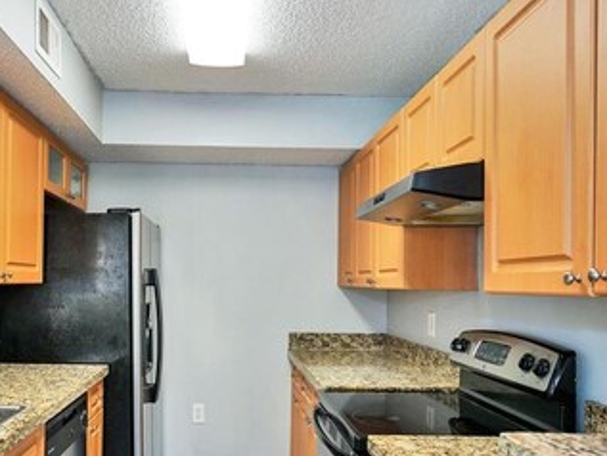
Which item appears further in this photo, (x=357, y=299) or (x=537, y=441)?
(x=357, y=299)

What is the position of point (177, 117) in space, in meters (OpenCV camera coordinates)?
(-0.73, -0.61, 2.90)

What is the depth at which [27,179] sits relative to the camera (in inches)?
88.8

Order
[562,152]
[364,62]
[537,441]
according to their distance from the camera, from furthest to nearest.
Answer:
[364,62] > [562,152] > [537,441]

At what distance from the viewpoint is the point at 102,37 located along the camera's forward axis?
2.26 m

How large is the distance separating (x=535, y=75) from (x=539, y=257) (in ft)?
1.46

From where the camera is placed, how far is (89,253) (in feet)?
8.10

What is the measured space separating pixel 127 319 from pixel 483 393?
1646 mm

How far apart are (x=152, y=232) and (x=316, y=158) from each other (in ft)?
3.63

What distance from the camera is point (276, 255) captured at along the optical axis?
340 cm

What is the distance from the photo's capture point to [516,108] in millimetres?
1432

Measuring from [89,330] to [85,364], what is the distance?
0.57 ft

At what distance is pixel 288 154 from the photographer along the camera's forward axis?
3.11m

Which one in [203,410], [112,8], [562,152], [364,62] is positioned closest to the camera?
[562,152]

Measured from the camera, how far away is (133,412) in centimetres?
242

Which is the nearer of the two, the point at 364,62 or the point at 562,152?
the point at 562,152

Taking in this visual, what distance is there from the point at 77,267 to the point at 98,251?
132 mm

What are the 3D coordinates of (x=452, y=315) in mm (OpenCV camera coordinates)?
(714, 440, 2555)

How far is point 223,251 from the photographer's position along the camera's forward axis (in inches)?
131

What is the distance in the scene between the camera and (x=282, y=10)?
212cm

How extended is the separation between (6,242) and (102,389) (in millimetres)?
871

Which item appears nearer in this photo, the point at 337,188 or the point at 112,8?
the point at 112,8

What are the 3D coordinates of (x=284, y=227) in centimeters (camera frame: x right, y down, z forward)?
(-15, 1, 342)
